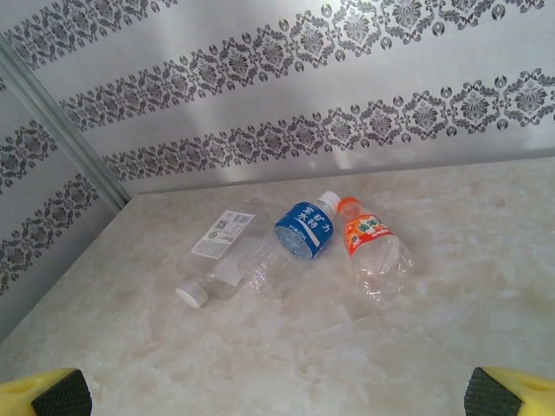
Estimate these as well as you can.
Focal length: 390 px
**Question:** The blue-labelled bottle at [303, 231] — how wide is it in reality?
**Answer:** 60 mm

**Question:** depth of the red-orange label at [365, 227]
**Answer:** 421 mm

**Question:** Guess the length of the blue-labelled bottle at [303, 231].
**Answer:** 96 mm

